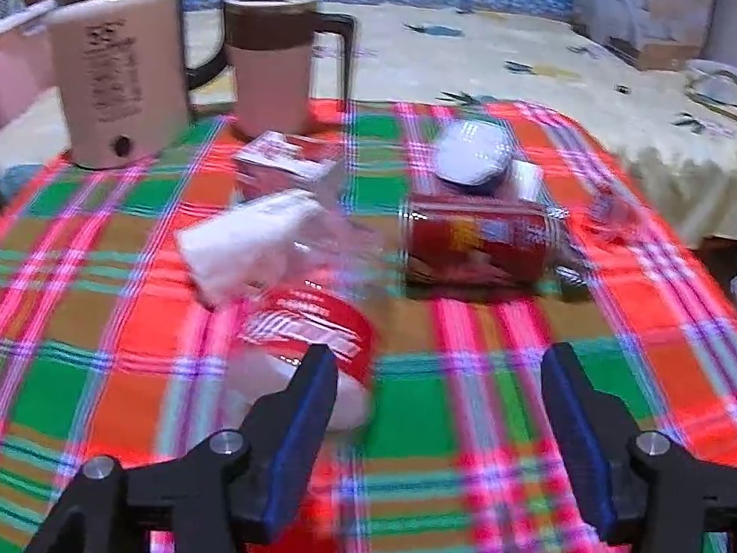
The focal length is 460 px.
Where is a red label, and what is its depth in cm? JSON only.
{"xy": [310, 326], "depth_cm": 16.2}
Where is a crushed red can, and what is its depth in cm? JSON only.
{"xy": [481, 244], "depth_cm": 24.5}
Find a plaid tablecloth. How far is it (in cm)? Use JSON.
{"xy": [481, 430], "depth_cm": 19.6}
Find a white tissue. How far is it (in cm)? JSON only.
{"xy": [243, 244], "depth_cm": 23.4}
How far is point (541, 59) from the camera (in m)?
1.08
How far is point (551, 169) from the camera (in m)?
0.41
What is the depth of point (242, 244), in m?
0.23
